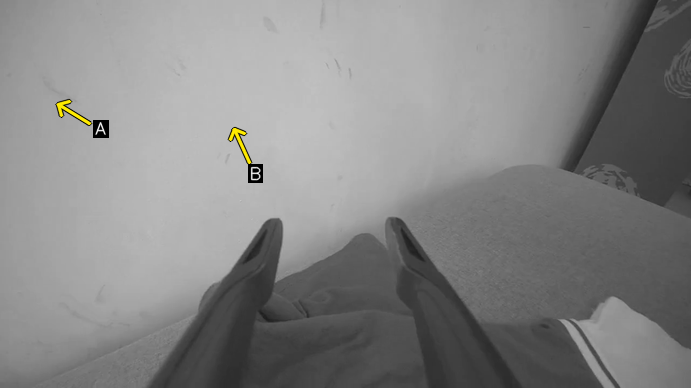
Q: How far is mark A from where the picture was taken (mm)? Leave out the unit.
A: 227
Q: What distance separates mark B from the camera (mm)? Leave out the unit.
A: 310
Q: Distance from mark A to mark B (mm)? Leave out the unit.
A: 154
